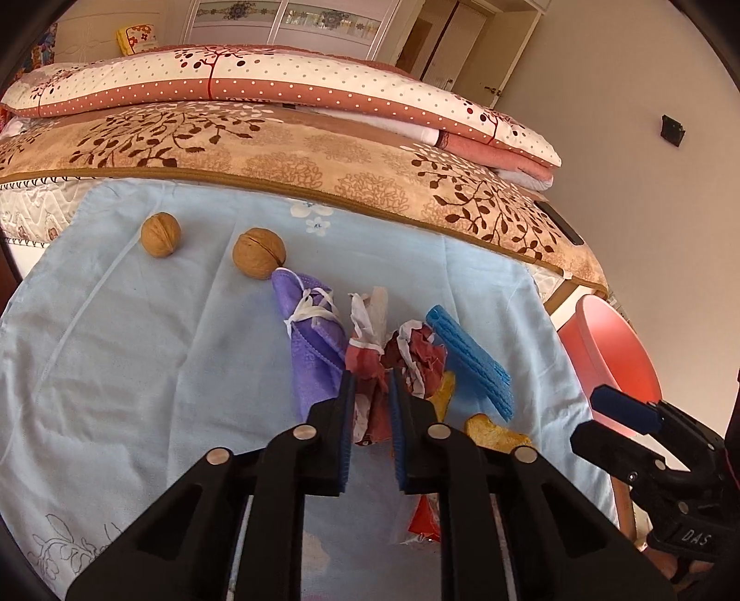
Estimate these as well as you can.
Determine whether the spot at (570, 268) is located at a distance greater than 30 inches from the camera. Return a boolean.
False
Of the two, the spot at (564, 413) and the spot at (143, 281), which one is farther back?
The spot at (564, 413)
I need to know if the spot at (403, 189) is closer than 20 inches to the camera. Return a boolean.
True
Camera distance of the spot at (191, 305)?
Around 6.3 inches
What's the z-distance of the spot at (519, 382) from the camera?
Around 8.4 inches
